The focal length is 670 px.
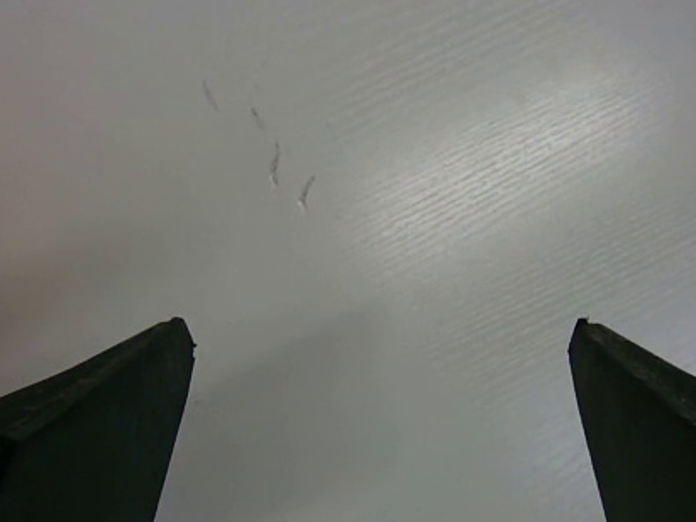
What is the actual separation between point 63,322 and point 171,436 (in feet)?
0.51

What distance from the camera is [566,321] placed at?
11.83 inches

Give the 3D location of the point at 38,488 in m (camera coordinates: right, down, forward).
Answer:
(-0.042, 0.031, 0.094)

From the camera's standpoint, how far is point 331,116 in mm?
288

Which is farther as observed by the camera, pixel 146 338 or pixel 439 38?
pixel 439 38

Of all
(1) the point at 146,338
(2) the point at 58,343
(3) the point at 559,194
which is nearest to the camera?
(1) the point at 146,338

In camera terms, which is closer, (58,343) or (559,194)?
(58,343)

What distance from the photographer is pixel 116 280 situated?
11.04 inches

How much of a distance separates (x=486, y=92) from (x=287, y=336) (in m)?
0.14

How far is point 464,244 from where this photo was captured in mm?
295

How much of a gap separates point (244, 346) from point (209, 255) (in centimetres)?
4.1

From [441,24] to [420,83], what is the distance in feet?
0.09

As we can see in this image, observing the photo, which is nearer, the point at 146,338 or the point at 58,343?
the point at 146,338

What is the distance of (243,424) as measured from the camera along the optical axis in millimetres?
287

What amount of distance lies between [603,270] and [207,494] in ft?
0.66

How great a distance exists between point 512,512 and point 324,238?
0.499 feet

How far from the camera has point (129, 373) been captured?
0.12 meters

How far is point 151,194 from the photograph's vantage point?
0.923ft

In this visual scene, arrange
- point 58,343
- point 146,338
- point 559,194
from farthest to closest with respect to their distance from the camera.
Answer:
1. point 559,194
2. point 58,343
3. point 146,338

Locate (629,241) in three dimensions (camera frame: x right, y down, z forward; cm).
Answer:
(13.3, -0.9, 30.3)

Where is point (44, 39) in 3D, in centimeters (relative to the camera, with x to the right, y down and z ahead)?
(-12.1, -8.9, 27.6)

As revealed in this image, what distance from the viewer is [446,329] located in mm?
295

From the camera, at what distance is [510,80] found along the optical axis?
0.970 ft
